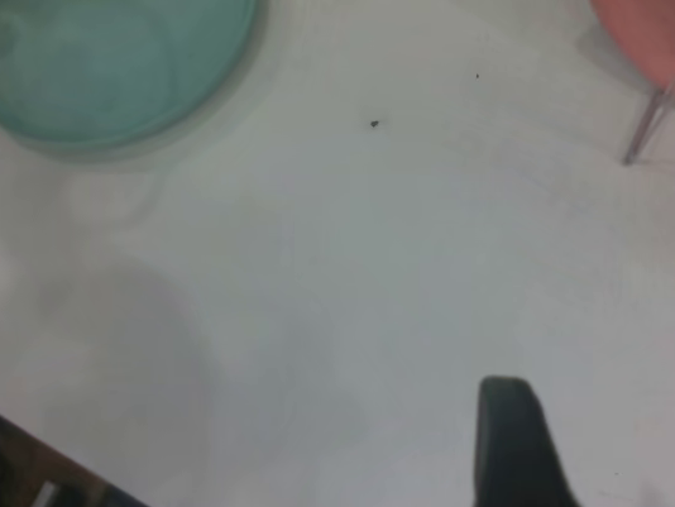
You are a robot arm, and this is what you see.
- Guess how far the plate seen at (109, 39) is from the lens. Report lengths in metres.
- The camera is 0.512 metres from the plate seen at (109, 39).
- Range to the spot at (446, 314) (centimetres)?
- The camera is 40.5 centimetres from the spot at (446, 314).
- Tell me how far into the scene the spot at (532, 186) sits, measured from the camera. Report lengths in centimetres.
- The depth is 41.9 centimetres.
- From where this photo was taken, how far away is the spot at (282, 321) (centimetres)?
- 42.3 centimetres from the camera.
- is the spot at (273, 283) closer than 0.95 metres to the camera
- yep
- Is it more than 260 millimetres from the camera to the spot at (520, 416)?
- nope
